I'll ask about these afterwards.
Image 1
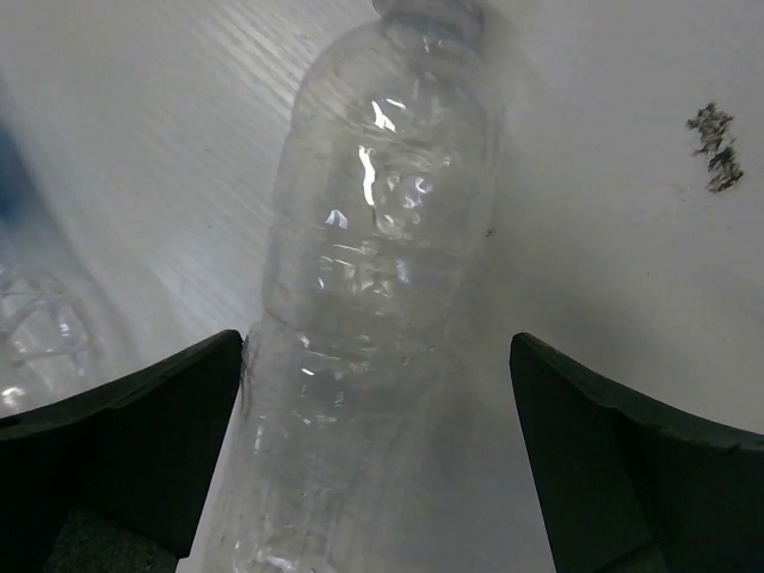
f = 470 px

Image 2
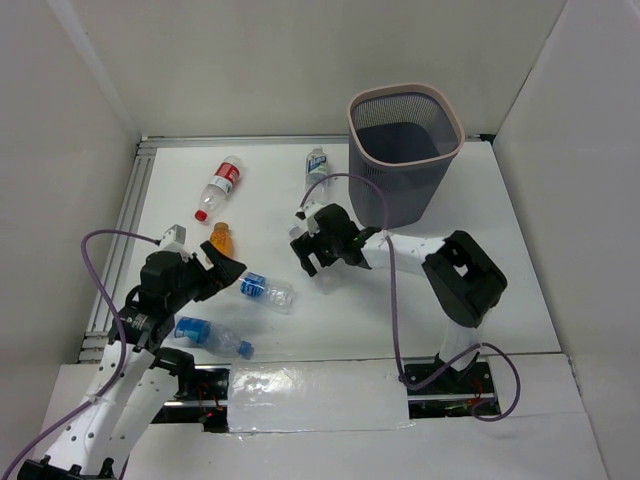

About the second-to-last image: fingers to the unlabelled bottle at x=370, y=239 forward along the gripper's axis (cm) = 4
